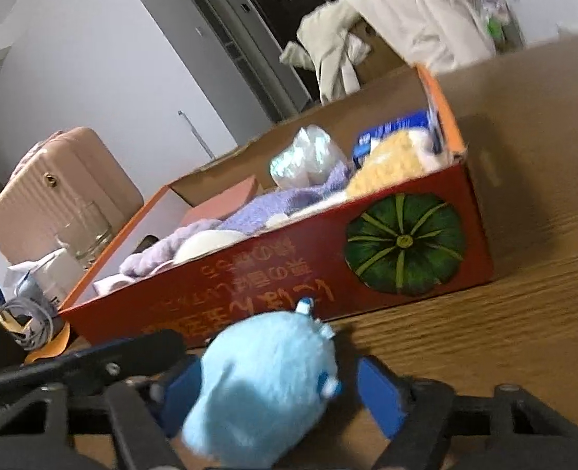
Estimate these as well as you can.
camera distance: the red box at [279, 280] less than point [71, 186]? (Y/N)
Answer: Y.
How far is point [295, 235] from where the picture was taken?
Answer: Around 18.5 cm.
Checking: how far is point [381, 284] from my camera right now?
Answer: It's 19.2 cm away.
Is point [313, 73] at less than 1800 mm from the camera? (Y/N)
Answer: N.
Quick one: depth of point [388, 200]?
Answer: Estimated at 16.3 cm.
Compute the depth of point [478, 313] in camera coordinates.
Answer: 16.8 cm from the camera.
